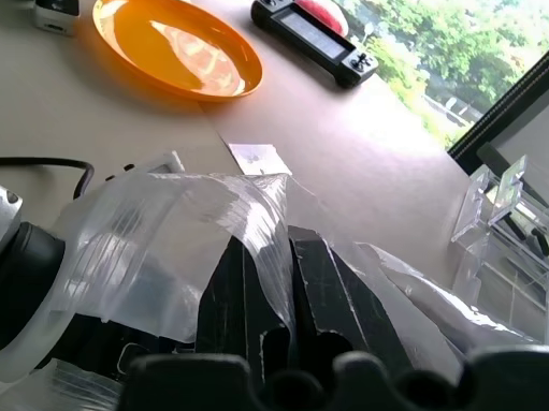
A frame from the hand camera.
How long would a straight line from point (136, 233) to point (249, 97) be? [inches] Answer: 13.6in
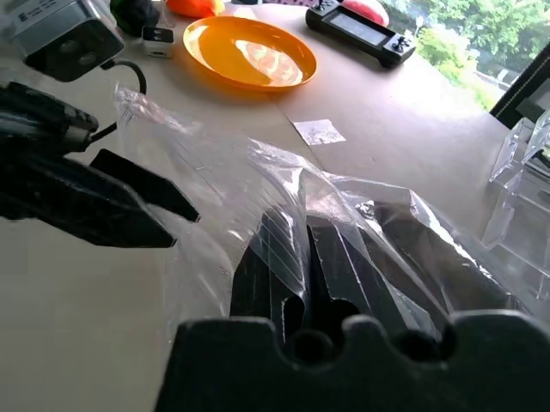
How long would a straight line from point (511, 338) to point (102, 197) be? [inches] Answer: 5.2in
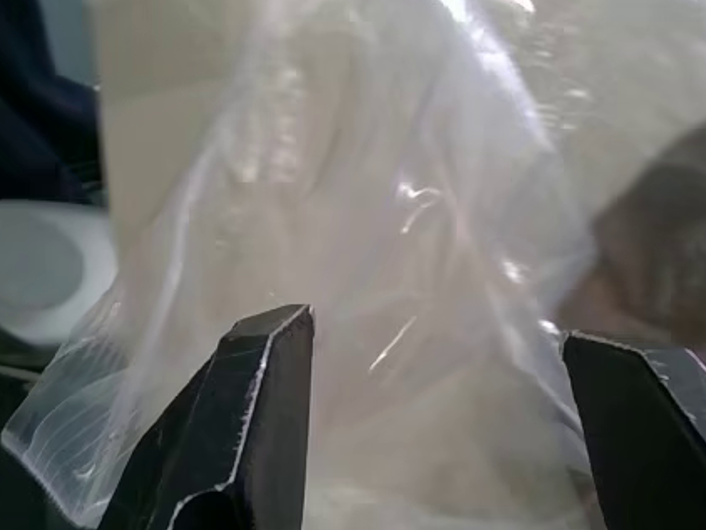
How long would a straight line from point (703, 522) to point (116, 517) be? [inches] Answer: 2.3in
